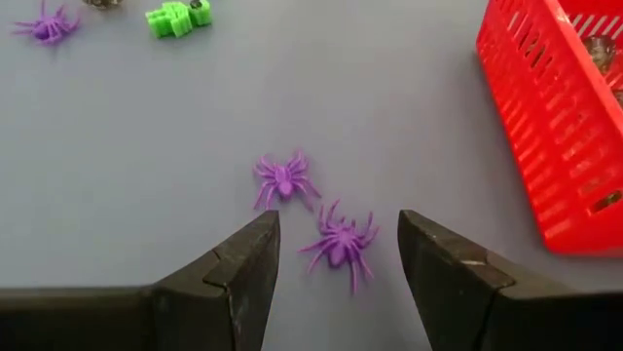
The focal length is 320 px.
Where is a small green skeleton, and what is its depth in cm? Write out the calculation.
Position in the image: (173, 19)
Endpoints: (147, 20), (210, 17)
Apparent span = √((210 - 147)² + (20 - 17)²) = 63 px
True span ≈ 3.4 cm
Depth = focal length · true span / apparent span = 320 · 3.4 / 63 = 17.3 cm
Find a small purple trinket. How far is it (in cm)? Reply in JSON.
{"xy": [51, 28], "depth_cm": 17.2}
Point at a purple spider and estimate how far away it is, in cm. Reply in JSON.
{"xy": [343, 244], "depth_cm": 12.3}
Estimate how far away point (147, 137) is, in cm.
14.5
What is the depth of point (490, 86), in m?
0.169
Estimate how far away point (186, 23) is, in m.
0.176
